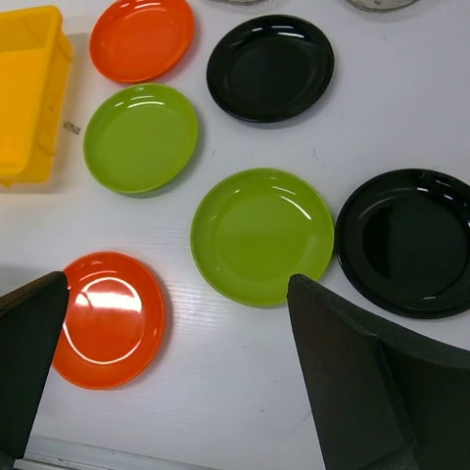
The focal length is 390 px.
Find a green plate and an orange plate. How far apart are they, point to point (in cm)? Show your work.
Green plate: pixel (263, 229), depth: about 42.3 cm
Orange plate: pixel (114, 327), depth: about 43.5 cm
Difference in the image plane: about 20.1 cm
Depth difference = 43.5 - 42.3 = 1.2 cm
Straight-line distance = sqrt(difference in the image plane^2 + depth difference^2) = sqrt(20.1^2 + 1.2^2) = 20.1 cm
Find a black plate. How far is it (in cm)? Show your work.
Pixel: (415, 230)
Edge pixels: (415, 169), (415, 317)
Span in the image = 317 - 169 = 148 px
True span: about 15.0 cm
Distance = focal length * true span / span in the image = 390 * 15.0 / 148 = 39.5 cm
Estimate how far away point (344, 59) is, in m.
0.457
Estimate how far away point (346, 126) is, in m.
0.435
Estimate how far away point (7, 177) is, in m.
0.460
